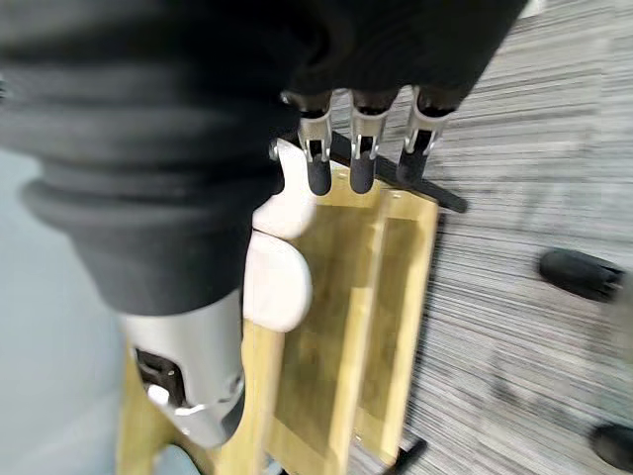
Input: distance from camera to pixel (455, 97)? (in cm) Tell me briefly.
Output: About 8.8 centimeters from the camera.
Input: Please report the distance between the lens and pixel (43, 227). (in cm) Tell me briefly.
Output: Around 33.0 centimeters.
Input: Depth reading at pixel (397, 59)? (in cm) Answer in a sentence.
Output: It's roughly 6.5 centimeters from the lens.
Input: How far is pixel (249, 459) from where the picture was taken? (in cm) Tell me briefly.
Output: 33.9 centimeters from the camera.
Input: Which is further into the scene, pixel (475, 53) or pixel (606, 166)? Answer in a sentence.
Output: That would be pixel (606, 166).
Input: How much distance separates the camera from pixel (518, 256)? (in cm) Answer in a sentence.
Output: The camera is 54.3 centimeters from pixel (518, 256).
